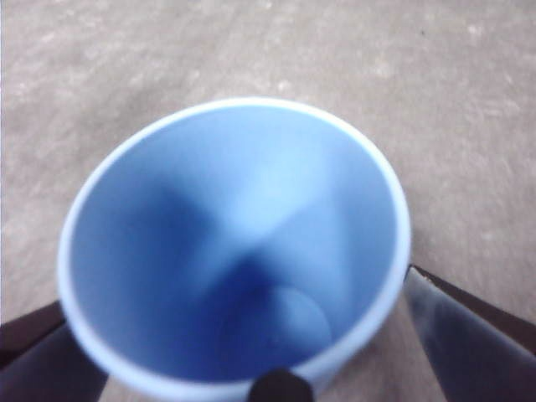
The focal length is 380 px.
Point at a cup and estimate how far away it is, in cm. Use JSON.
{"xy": [235, 242], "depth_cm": 15.1}
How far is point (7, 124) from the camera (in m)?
0.295
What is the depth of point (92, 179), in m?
0.101
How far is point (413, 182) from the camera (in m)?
0.220
